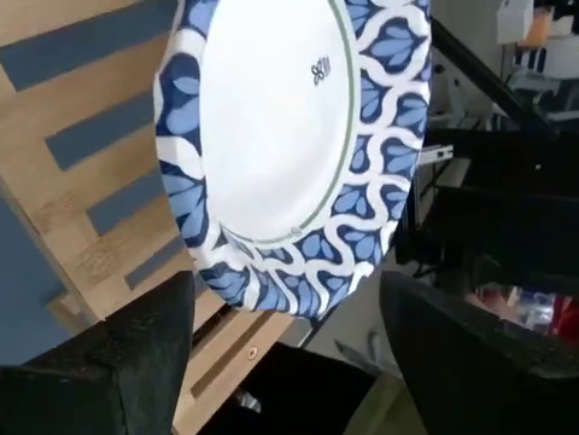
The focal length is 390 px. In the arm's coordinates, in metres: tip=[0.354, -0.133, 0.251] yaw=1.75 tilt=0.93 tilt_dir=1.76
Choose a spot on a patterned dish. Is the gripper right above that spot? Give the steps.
Patterned dish: at (291, 273)
Spot straight below the gripper: (216, 265)
Gap right in the picture ≈ 0.059 m
Gap up in the picture ≈ -0.029 m
Picture right, in the arm's axes = (cos(yaw), sin(yaw)) = (cos(1.75), sin(1.75)) = (-0.178, 0.984)
Picture up, in the arm's axes = (-sin(yaw), cos(yaw)) = (-0.984, -0.178)
Move = gap right × picture right + gap up × picture up = 0.059 × (-0.178, 0.984) + (-0.029) × (-0.984, -0.178) = (0.018, 0.063) m
Target = tip + move = (0.354, -0.133) + (0.018, 0.063) = (0.372, -0.070) m
Length of the move = √(0.018² + 0.063²) = 0.066 m
Lined up (within 0.02 m)? 0.066 ≥ 0.02, so no
